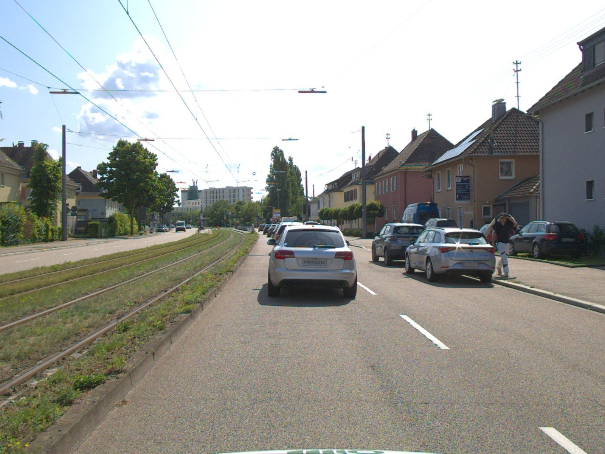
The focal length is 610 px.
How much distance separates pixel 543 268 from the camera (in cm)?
1973

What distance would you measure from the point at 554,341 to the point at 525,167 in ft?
112

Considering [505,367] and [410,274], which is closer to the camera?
[505,367]

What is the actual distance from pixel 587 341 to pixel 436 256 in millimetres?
8367

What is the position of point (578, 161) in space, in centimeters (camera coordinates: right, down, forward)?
(1220, -275, 2695)

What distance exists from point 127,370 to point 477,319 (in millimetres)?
6277

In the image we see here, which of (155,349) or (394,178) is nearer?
(155,349)

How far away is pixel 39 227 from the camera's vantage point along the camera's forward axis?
52904mm

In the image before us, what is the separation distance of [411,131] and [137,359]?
67.7 metres

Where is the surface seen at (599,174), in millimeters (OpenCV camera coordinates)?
(12288, -2073, 25257)

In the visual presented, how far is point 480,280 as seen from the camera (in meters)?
17.4

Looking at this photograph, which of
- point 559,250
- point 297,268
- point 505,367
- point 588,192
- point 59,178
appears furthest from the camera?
point 59,178

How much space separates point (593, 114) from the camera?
25.7 meters

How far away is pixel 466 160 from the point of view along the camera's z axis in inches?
1664

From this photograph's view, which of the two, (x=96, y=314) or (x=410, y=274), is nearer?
(x=96, y=314)

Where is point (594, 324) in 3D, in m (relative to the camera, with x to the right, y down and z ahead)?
(4.62, 1.48, 9.67)

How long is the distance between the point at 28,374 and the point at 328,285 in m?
6.69

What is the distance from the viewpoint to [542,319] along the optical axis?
1012cm

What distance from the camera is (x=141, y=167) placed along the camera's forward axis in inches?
3095

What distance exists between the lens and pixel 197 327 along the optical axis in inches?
351

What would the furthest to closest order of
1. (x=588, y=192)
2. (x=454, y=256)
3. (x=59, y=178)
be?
(x=59, y=178) > (x=588, y=192) > (x=454, y=256)

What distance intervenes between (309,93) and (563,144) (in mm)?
14428

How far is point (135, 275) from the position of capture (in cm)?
1745
